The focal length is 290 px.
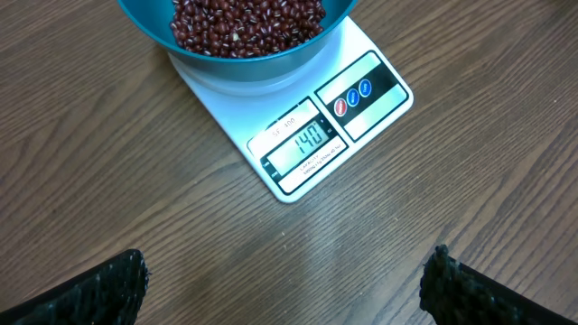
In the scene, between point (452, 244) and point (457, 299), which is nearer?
point (457, 299)

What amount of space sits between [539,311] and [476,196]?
0.229 m

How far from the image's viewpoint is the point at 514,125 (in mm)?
273

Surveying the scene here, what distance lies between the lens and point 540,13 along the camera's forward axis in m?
0.296

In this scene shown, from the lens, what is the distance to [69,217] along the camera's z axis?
24.7 cm

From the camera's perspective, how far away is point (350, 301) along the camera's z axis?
0.240 metres

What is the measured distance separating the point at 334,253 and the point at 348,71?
15.6cm

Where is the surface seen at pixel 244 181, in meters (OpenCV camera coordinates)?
(-0.040, 0.016, 0.256)

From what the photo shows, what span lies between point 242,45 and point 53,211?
0.213m

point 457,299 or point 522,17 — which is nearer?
point 457,299

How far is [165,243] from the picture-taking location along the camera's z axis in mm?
245

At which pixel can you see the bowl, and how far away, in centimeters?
(235,65), 17.3 centimeters

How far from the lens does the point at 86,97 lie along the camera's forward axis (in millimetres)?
268

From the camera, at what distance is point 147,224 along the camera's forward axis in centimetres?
24.8

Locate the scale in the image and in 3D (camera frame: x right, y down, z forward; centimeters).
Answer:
(357, 117), at (5.7, -3.9, 25.2)

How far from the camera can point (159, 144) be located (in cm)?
26.1

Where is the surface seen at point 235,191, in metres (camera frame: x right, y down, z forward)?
(-0.048, 0.025, 0.254)

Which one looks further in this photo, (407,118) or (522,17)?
(522,17)

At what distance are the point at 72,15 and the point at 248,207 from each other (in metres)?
0.257
